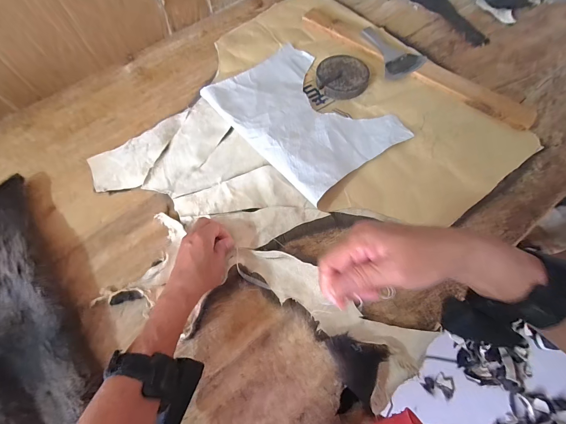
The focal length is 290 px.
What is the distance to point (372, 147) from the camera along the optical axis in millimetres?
461

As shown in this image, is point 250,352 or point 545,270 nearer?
point 545,270

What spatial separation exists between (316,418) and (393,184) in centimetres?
33.2

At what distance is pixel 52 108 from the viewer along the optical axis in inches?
21.39

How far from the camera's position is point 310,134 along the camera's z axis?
1.528 ft

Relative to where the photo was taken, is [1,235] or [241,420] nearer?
[241,420]

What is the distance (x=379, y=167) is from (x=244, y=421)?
39.1 centimetres

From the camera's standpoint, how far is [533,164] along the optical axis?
46.1 cm

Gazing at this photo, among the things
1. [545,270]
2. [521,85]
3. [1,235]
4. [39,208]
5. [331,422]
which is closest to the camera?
[545,270]

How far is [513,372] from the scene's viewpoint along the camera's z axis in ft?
3.444

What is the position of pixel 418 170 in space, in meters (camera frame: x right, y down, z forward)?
(0.215, -0.066, 0.448)

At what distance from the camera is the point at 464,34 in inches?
22.94

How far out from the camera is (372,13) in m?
0.619

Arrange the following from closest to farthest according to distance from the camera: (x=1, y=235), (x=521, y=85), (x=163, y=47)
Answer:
1. (x=1, y=235)
2. (x=521, y=85)
3. (x=163, y=47)

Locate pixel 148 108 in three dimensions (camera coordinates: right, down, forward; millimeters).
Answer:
(-253, -194, 539)

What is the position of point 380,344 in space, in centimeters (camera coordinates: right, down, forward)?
(11.6, 15.8, 33.7)

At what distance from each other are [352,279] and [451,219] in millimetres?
284

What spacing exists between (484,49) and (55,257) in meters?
0.846

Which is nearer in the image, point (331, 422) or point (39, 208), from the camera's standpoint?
point (331, 422)

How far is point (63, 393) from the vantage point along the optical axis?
0.320 meters

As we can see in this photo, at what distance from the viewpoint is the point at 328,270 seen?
0.226 meters

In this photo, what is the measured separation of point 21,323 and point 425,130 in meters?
0.631

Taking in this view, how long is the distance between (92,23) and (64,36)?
53mm
